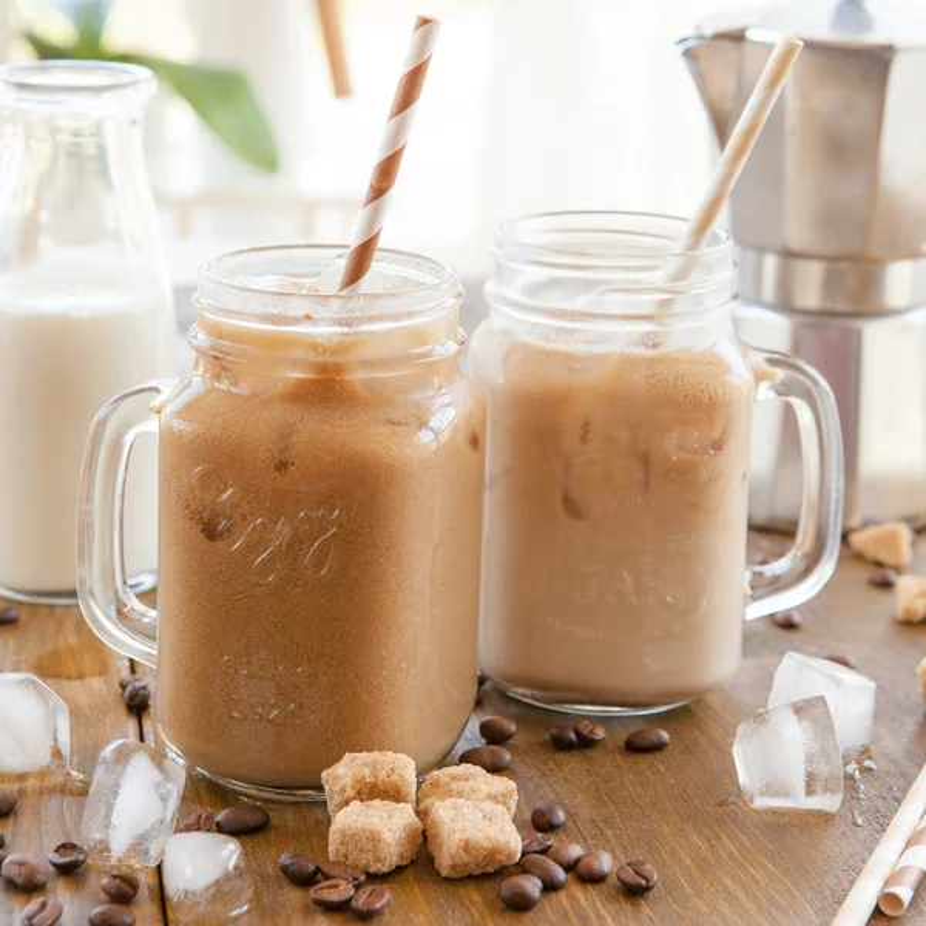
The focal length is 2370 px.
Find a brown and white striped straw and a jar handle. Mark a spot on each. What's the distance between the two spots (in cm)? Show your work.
Brown and white striped straw: at (391, 155), depth ≈ 55.4 cm
Jar handle: at (108, 525), depth ≈ 60.2 cm
Difference in the image plane ≈ 11.4 cm
Depth difference = 60.2 − 55.4 = 4.8 cm
Straight-line distance = √(difference in the image plane² + depth difference²) = √(11.4² + 4.8²) = 12.4 cm
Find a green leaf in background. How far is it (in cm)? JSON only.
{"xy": [221, 107], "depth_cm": 95.8}
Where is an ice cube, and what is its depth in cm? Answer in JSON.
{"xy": [131, 804], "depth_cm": 54.5}
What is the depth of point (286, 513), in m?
0.548
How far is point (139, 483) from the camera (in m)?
0.690
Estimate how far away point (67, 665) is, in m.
0.650
